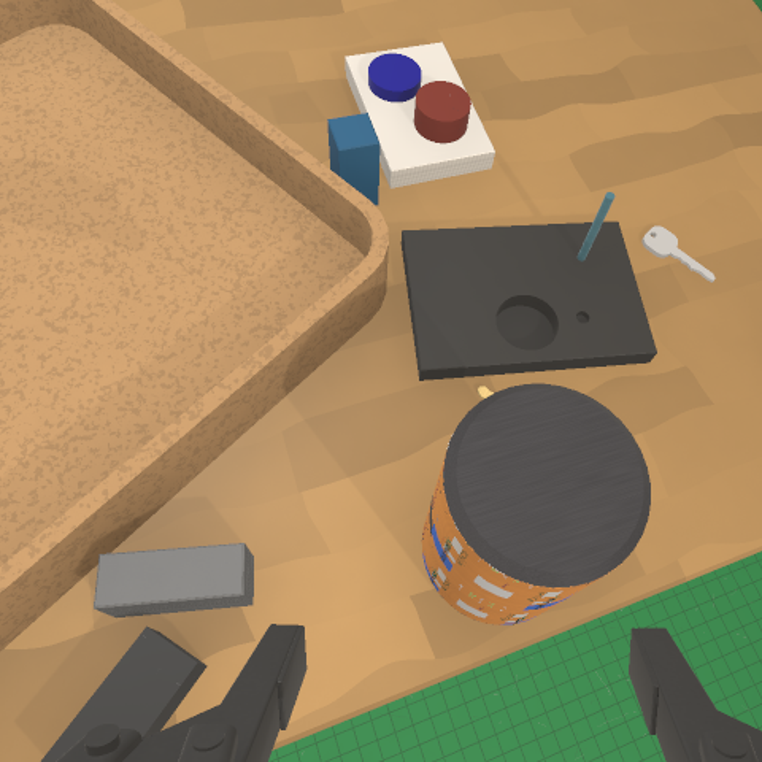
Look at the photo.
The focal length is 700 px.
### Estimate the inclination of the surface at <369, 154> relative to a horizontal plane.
90 degrees.

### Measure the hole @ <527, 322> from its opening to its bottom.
11 mm.

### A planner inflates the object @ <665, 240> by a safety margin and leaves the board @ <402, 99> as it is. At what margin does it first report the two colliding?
105 mm.

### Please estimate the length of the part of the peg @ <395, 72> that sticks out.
9 mm.

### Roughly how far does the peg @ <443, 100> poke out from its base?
18 mm.

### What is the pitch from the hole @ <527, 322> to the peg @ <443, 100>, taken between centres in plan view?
147 mm.

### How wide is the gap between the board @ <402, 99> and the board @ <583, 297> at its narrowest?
42 mm.

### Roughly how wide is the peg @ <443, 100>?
34 mm.

